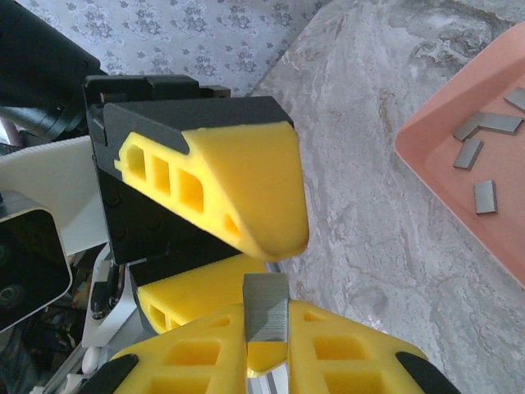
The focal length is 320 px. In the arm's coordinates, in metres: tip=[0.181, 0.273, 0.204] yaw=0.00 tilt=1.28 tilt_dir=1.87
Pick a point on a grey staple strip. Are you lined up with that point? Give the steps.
Grey staple strip: pixel (472, 145)
Going straight down, the gripper lands at: (267, 318)
Offset right in the image ≈ 0.066 m
Offset up in the image ≈ 0.164 m
Image right, in the arm's axes = (cos(yaw), sin(yaw)) = (cos(0.00), sin(0.00)) = (1.000, 0.000)
Image up, in the arm's axes = (-sin(yaw), cos(yaw)) = (0.000, 1.000)
Move = offset right · image right + offset up · image up = 0.066 · (1.000, 0.000) + 0.164 · (0.000, 1.000) = (0.066, 0.164) m
Goal = tip + move = (0.181, 0.273) + (0.066, 0.164) = (0.247, 0.437) m
Length of the move = √(0.066² + 0.164²) = 0.177 m
Lined up (within 0.02 m)? 0.177 ≥ 0.02, so no
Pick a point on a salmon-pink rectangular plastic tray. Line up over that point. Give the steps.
Salmon-pink rectangular plastic tray: pixel (427, 147)
Going straight down, the gripper lands at: (267, 318)
Offset right in the image ≈ 0.036 m
Offset up in the image ≈ 0.187 m
Image right, in the arm's axes = (cos(yaw), sin(yaw)) = (cos(0.00), sin(0.00)) = (1.000, 0.000)
Image up, in the arm's axes = (-sin(yaw), cos(yaw)) = (0.000, 1.000)
Move = offset right · image right + offset up · image up = 0.036 · (1.000, 0.000) + 0.187 · (0.000, 1.000) = (0.036, 0.187) m
Goal = tip + move = (0.181, 0.273) + (0.036, 0.187) = (0.217, 0.460) m
Length of the move = √(0.036² + 0.187²) = 0.190 m
Lined up to begin with (within 0.02 m)? 0.190 ≥ 0.02, so no
